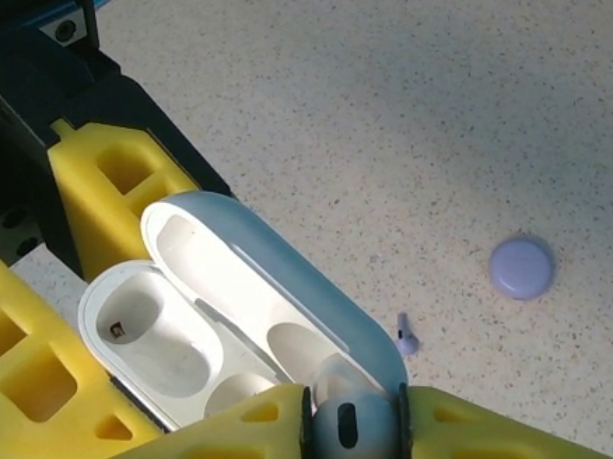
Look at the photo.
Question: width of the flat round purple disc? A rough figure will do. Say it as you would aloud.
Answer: Fifty-one millimetres

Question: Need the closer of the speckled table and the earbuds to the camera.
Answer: The earbuds

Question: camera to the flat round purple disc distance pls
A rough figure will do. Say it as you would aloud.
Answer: Four hundred twenty-five millimetres

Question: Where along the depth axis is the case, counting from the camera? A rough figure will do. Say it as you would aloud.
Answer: One hundred five millimetres

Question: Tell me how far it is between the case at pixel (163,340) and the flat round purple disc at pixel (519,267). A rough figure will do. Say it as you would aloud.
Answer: Three hundred sixty-two millimetres

